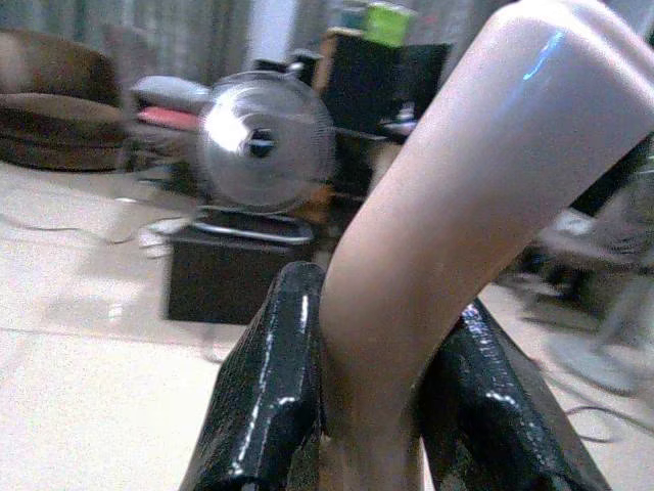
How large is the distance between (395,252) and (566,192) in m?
0.028

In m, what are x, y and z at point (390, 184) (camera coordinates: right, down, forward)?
(0.009, -0.008, 0.062)

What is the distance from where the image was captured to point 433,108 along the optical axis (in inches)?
2.48

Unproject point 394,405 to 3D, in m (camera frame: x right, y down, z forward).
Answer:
(0.011, 0.027, 0.067)

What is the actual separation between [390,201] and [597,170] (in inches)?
1.30

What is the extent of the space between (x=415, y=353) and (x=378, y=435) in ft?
0.059

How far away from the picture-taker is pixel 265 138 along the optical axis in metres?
1.172

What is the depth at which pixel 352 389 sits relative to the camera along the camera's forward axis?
0.067 m

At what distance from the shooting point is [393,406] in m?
0.067

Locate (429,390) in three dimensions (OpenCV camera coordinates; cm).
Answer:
(1.6, 2.4, 6.5)

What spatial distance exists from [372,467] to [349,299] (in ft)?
0.111

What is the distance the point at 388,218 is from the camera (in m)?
0.060

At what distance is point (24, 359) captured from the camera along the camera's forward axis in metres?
0.972

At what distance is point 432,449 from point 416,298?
0.025 meters

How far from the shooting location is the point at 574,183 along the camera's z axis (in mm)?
62

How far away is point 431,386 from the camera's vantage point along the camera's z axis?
0.064m

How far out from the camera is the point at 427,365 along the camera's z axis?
65 mm
